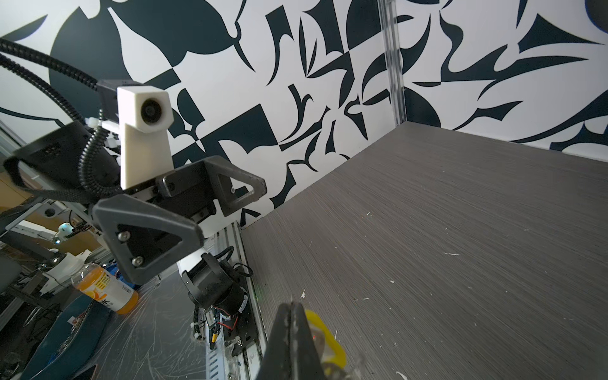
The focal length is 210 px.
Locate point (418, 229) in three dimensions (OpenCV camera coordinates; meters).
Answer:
(0.274, 0.075, 0.452)

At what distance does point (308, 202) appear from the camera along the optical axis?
0.68 m

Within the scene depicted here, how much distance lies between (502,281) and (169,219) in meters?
0.47

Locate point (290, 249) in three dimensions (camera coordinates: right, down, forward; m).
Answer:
(0.001, 0.143, 0.564)

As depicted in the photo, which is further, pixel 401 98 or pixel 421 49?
pixel 401 98

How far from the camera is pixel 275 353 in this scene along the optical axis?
0.216 feet

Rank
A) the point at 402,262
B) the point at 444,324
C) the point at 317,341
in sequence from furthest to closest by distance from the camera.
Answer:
1. the point at 402,262
2. the point at 444,324
3. the point at 317,341

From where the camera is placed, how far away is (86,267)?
58.7cm

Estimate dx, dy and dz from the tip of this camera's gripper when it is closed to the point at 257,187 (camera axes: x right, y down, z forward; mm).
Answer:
(-33, -54, 124)

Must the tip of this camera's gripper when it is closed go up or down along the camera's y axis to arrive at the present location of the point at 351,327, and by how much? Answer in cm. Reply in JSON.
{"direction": "down", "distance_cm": 17.1}

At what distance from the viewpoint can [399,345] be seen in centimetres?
32.7

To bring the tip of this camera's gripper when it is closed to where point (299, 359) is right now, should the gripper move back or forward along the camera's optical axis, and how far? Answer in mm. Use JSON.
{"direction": "back", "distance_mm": 31}

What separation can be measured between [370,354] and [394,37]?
32.49 inches

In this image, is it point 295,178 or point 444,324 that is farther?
point 295,178

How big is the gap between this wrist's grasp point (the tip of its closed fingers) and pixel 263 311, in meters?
0.42

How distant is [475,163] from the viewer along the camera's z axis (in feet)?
1.71

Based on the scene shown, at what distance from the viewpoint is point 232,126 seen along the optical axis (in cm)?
64.8

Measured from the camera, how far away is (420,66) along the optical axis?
0.67m

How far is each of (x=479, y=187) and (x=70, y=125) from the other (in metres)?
0.68

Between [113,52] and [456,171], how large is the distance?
85.9 cm

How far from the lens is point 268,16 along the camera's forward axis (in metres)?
0.57

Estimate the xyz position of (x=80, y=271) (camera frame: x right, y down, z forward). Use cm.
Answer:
(-56.4, 20.1, 57.2)

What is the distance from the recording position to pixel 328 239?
53.6 centimetres

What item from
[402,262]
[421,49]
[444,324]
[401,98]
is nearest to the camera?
[444,324]

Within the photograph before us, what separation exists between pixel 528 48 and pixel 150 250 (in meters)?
0.74

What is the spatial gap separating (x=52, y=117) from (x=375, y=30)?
36.04 inches

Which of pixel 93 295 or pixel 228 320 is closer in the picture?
pixel 228 320
